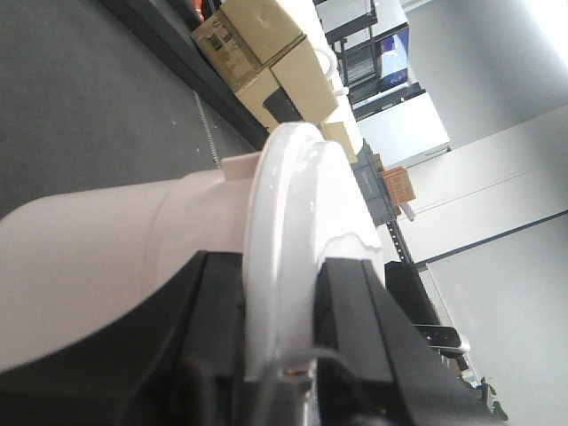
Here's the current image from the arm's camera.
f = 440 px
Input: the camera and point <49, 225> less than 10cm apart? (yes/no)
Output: no
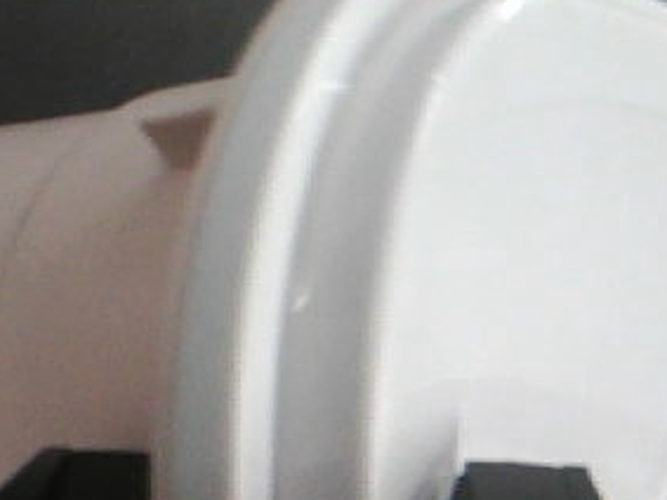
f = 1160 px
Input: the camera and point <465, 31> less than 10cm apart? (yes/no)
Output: no
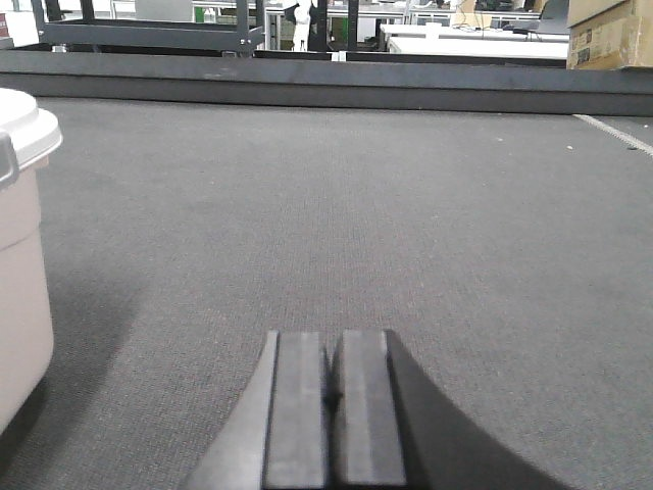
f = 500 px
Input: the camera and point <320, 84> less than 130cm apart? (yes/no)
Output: yes
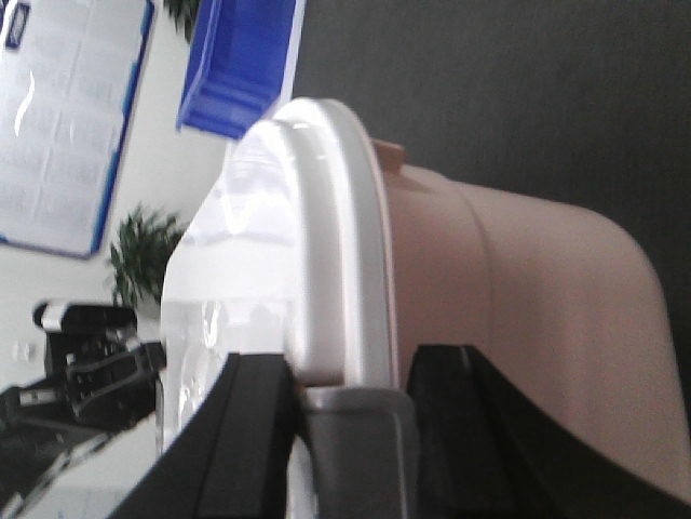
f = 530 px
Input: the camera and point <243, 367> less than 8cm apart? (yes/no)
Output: no
